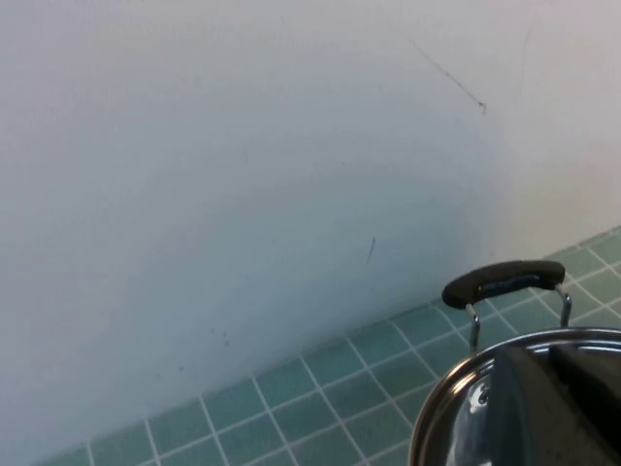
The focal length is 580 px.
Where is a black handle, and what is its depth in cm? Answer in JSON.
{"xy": [506, 277], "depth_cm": 40.7}
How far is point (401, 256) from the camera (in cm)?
61.1
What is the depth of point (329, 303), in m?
0.601
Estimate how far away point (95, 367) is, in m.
0.518
